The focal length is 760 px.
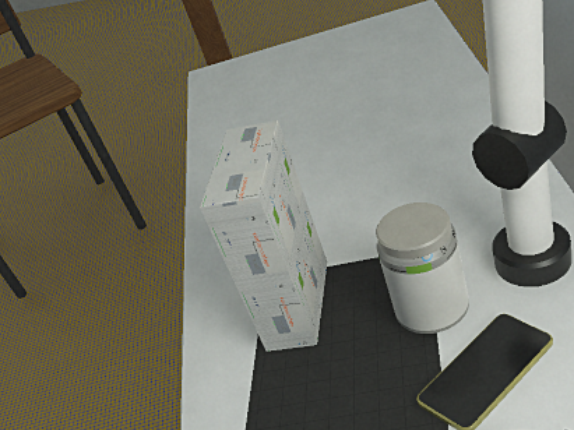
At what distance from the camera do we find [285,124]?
1.263m

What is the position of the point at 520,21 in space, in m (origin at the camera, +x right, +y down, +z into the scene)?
(0.199, -0.166, 0.639)

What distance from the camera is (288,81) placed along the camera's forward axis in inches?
54.70

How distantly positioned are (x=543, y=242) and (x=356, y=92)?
0.568 meters

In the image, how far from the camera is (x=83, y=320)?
2028mm

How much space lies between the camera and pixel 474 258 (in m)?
0.871

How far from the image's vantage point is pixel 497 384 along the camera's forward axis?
70.8 cm

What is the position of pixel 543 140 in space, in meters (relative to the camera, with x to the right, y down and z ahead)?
(0.249, -0.073, 0.716)

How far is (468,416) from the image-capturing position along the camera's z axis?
68.9 cm

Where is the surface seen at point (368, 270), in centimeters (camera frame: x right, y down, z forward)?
(9.9, 6.7, 91.2)

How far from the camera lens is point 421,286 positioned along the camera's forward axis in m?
0.751

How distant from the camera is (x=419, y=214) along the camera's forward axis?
30.13 inches

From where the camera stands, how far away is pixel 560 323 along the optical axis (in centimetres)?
75.5

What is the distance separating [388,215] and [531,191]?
0.147m
